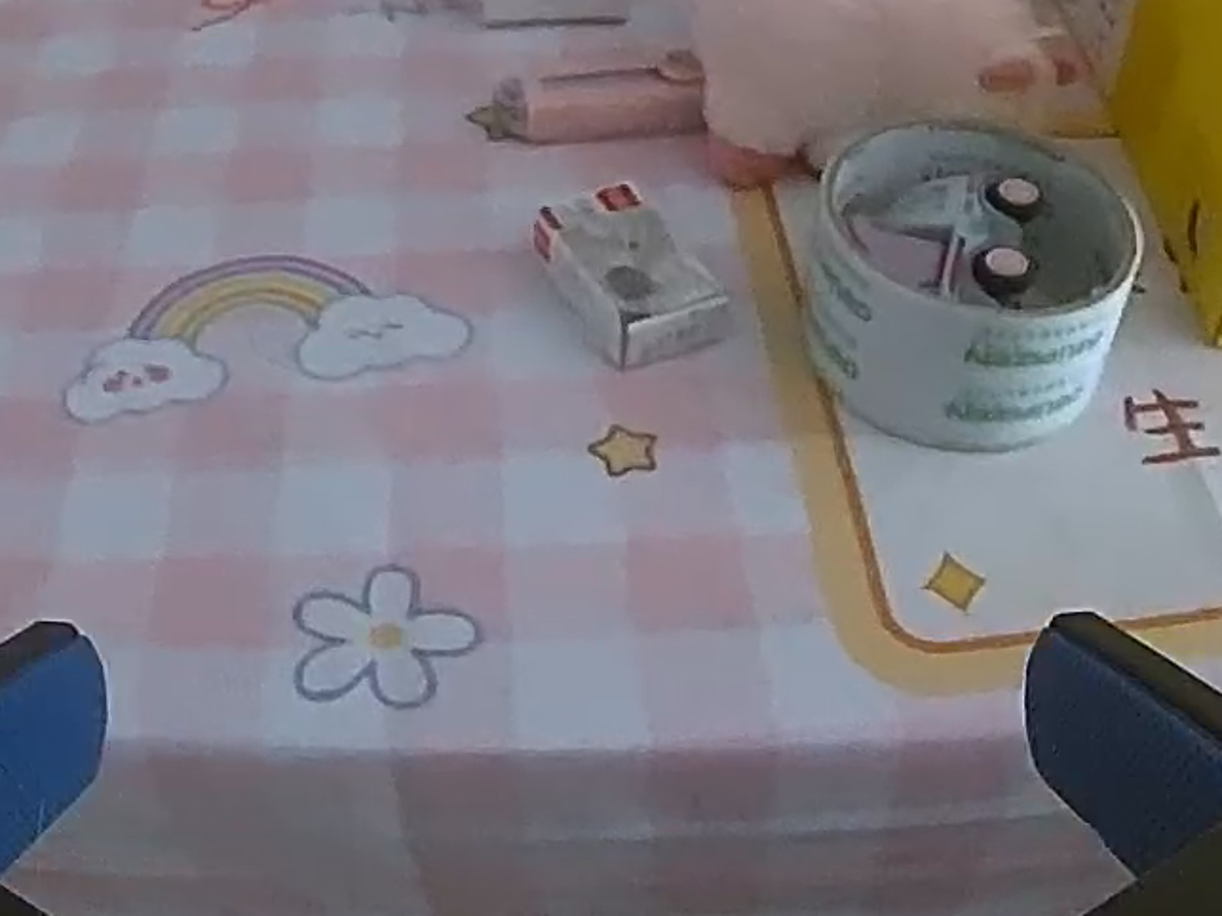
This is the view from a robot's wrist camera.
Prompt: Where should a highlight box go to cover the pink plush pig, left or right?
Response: right

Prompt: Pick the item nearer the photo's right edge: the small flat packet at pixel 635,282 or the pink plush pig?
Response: the pink plush pig

